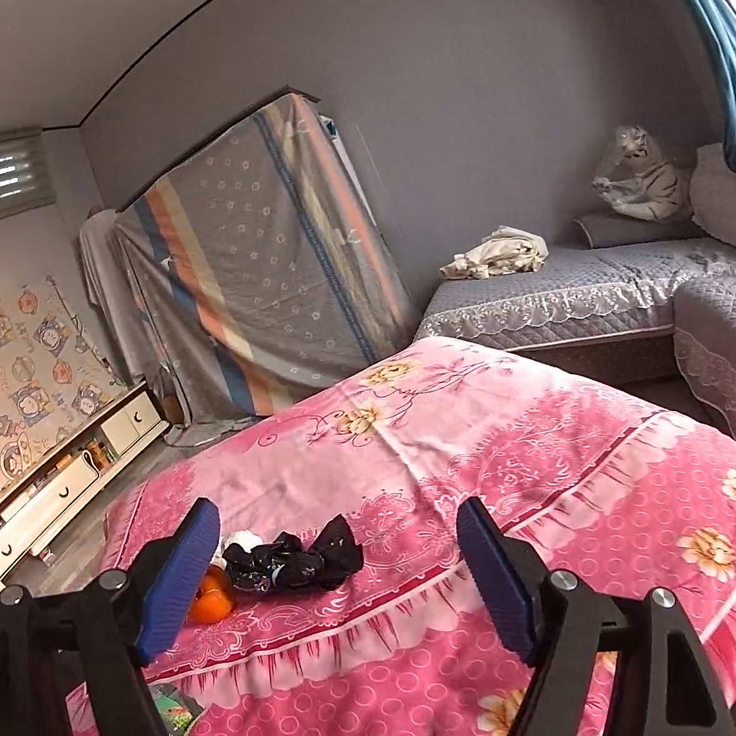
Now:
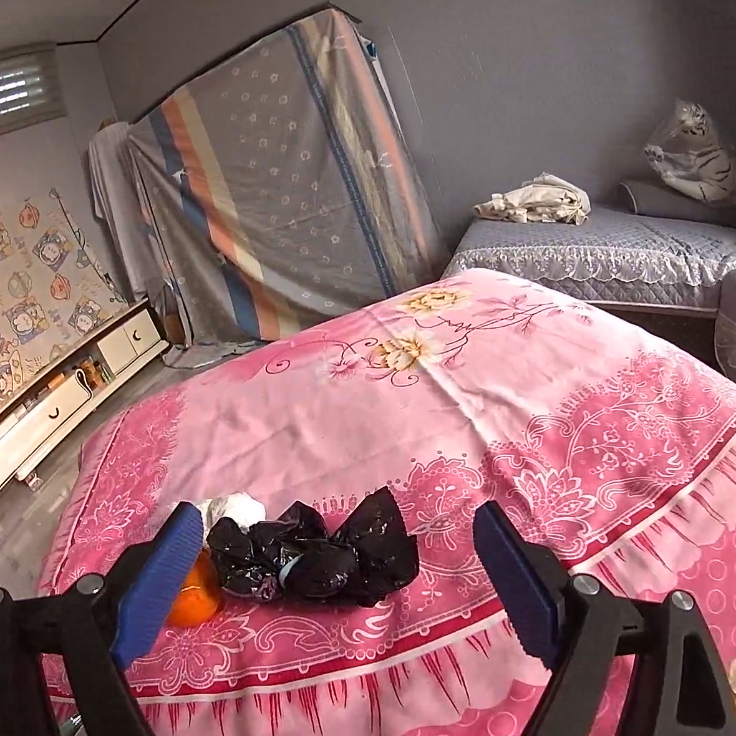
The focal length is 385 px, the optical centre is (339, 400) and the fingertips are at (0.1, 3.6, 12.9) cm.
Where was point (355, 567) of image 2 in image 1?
[321, 566]
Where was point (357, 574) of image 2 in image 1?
[322, 570]
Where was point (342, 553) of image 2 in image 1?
[312, 557]
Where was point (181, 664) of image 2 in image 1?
[207, 647]
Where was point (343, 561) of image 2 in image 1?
[312, 562]
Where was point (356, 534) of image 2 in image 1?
[322, 547]
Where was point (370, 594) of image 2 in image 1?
[330, 580]
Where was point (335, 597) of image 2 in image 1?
[309, 586]
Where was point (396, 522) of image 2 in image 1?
[349, 537]
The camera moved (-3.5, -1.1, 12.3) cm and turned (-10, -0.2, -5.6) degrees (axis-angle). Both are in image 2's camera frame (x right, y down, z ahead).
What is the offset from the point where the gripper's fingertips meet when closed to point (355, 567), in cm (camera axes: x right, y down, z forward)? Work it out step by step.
Match in image 1: (321, 566)
Lens distortion: small
With the camera's turn undone = (321, 566) rotated by (10, 0.2, 5.6) degrees = (311, 489)
Shift in y = 489 - 567 = -78 px
Pixels from centre = 489 - 400 = 89 px
Depth = (focal length * move down - pixels from centre * move ahead) / shift = (385 * (-1.1) - 89 * 12.3) / (-78) = (-423.5 - 1094.7) / (-78) = -1518.2 / (-78) = 19.5 cm
Right of the camera ≈ 0.9 cm
Down from the camera ≈ 9.0 cm
Offset = (right, down, depth) - fingertips = (0.9, 9.0, 19.5) - (0.1, 3.6, 12.9) = (0.8, 5.4, 6.6) cm
Between the fingers? no
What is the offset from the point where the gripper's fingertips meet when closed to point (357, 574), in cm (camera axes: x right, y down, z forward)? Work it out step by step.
Match in image 1: (322, 570)
Lens distortion: small
With the camera's turn undone = (322, 570) rotated by (10, 0.2, 5.6) degrees = (312, 493)
Shift in y = 493 - 574 = -81 px
Pixels from centre = 493 - 400 = 93 px
Depth = (focal length * move down - pixels from centre * move ahead) / shift = (385 * (-1.1) - 93 * 12.3) / (-81) = (-423.5 - 1143.9) / (-81) = -1567.4 / (-81) = 19.4 cm
Right of the camera ≈ 1.0 cm
Down from the camera ≈ 9.4 cm
Offset = (right, down, depth) - fingertips = (1.0, 9.4, 19.4) - (0.1, 3.6, 12.9) = (0.9, 5.8, 6.5) cm
Between the fingers? no
